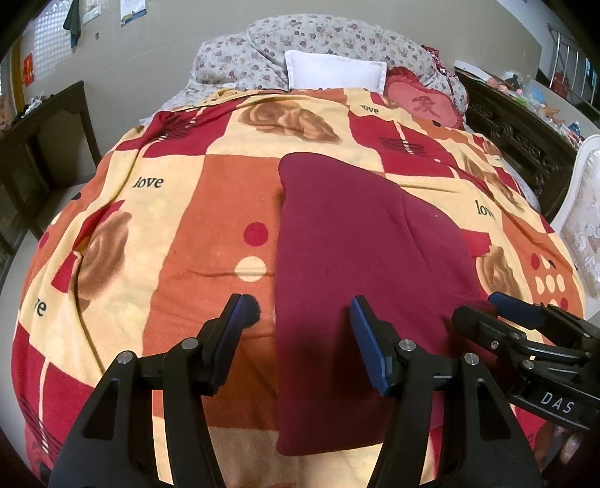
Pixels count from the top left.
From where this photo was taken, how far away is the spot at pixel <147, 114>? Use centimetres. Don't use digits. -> One hundred five centimetres.
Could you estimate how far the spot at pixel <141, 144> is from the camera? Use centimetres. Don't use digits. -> Thirty centimetres.
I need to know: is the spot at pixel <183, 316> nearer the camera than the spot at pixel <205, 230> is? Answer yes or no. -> Yes.
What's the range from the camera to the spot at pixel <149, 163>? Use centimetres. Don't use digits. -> Twenty-nine centimetres.
